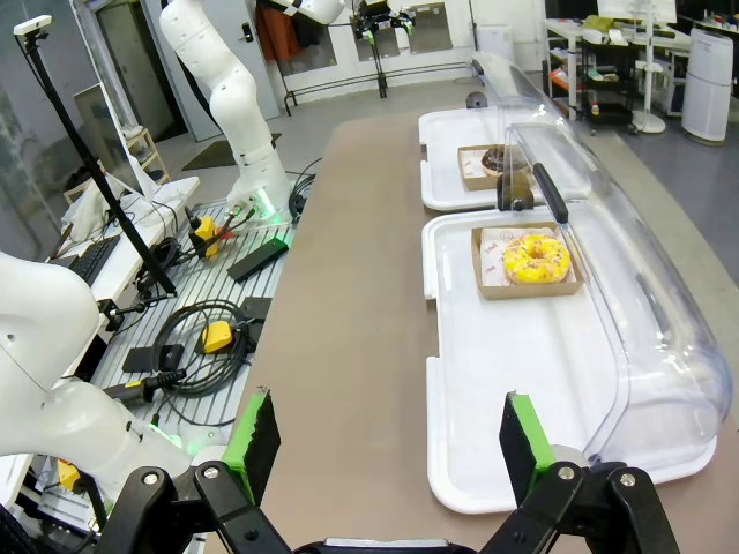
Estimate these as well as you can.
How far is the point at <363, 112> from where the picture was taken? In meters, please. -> About 3.598 meters from the camera.
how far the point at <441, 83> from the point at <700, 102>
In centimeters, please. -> Approximately 250.4 centimeters.
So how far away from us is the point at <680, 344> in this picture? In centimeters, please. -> The depth is 24.8 centimeters.
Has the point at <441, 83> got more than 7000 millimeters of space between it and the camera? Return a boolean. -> False
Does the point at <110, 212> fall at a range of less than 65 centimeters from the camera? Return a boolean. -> False
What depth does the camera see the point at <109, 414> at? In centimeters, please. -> 44.1 centimeters or so.
